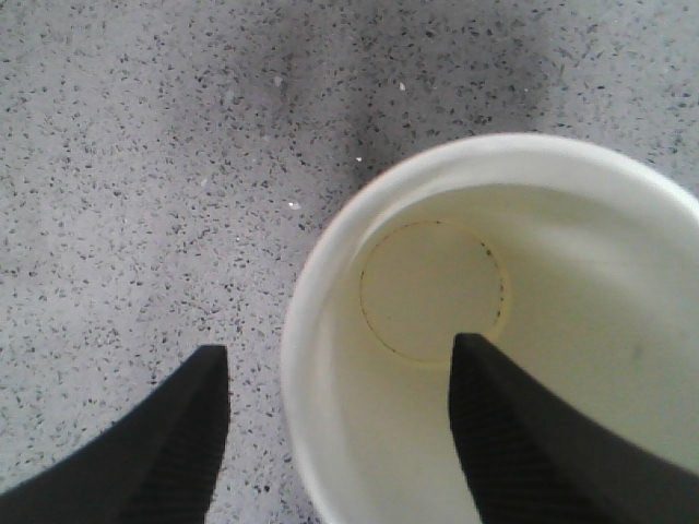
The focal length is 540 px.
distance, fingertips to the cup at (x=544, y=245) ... 81 millimetres
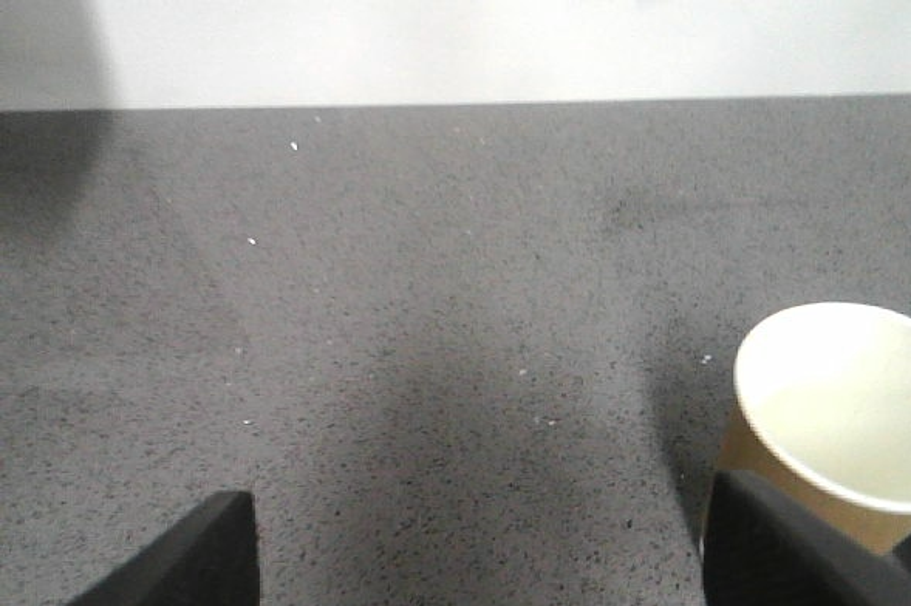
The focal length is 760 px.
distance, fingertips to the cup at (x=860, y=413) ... 250 millimetres
